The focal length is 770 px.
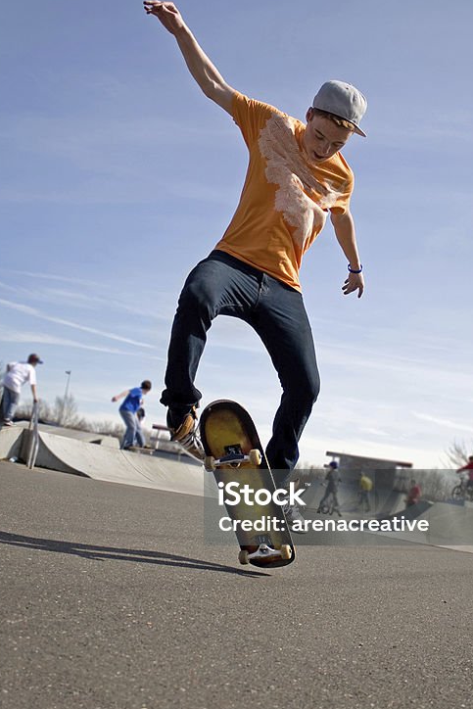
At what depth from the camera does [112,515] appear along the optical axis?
4586mm

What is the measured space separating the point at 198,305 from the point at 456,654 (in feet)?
5.81

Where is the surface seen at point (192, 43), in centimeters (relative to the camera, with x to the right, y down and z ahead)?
(-23, -160, 393)

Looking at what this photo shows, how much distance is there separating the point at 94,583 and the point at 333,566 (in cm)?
177

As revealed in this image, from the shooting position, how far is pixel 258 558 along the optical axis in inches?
127

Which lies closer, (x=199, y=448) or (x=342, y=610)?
(x=342, y=610)

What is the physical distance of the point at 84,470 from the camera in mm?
11086

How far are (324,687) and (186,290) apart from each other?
2.06m

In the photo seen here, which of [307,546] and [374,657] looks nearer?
[374,657]

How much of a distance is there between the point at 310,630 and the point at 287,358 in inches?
69.6

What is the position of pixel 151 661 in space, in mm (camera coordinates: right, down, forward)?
(-175, 634, 1611)

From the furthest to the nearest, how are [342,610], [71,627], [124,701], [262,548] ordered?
[262,548] → [342,610] → [71,627] → [124,701]

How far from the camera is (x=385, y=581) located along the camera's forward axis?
11.4 ft

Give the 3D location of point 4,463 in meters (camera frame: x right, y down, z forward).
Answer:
(-2.72, 1.28, 9.21)

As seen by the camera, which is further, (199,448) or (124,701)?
(199,448)

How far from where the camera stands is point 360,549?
4.80m

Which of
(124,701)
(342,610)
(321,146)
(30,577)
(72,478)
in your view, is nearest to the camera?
(124,701)

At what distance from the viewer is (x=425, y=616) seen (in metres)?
2.72

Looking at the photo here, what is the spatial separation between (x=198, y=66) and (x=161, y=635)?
304 centimetres

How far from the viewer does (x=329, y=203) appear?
4203mm

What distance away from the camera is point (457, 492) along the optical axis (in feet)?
77.3

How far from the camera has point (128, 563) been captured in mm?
2796

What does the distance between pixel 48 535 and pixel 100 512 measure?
1.39m
